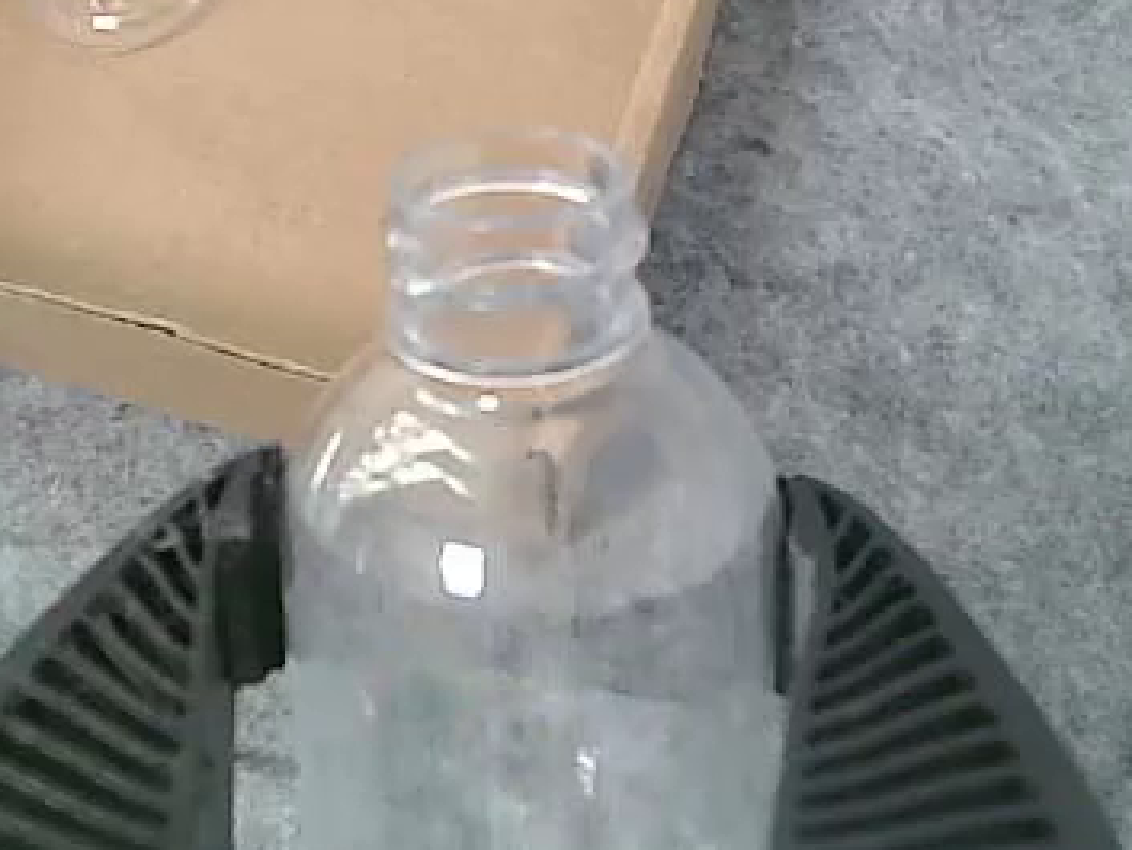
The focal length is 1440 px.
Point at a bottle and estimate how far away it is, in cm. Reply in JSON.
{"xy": [530, 495], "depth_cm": 12.0}
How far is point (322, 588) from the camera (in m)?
0.12
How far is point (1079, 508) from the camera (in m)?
0.24
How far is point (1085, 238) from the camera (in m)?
0.26
